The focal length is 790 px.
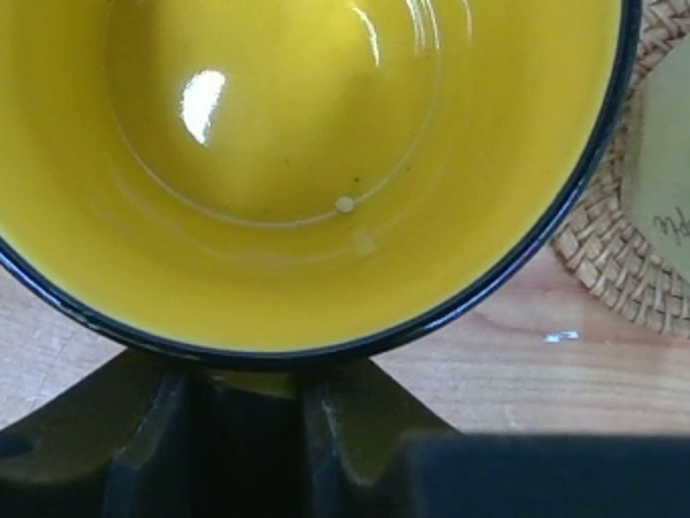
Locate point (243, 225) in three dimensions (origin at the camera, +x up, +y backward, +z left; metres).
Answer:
(0.006, -0.138, 0.018)

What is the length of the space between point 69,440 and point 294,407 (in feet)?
0.08

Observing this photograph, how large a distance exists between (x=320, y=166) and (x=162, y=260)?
38 mm

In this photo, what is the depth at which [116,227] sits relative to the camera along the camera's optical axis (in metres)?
0.12

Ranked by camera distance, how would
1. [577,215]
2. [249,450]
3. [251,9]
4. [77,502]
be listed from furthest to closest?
[577,215]
[251,9]
[249,450]
[77,502]

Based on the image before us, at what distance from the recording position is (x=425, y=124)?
0.447 feet

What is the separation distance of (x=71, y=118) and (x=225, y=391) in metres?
0.05

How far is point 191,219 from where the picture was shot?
133mm

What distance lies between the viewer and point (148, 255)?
0.11 meters

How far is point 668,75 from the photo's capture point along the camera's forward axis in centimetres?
17.5

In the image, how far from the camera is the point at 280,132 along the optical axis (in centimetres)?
13.8

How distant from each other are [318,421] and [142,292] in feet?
0.11

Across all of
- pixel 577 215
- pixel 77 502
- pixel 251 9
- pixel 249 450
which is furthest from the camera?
pixel 577 215

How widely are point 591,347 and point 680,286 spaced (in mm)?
28

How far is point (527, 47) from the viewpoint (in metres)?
0.11

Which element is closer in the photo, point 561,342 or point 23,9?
point 23,9

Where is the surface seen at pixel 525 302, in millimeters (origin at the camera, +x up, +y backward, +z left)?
(-11, -216, -48)

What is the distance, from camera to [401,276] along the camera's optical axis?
0.11 meters

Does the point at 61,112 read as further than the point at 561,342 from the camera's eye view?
No

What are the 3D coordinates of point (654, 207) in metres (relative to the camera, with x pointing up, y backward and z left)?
(0.012, -0.176, -0.068)

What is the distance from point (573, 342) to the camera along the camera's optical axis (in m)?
0.22

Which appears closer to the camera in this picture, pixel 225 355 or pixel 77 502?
pixel 77 502

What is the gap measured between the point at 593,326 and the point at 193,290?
14.1 cm
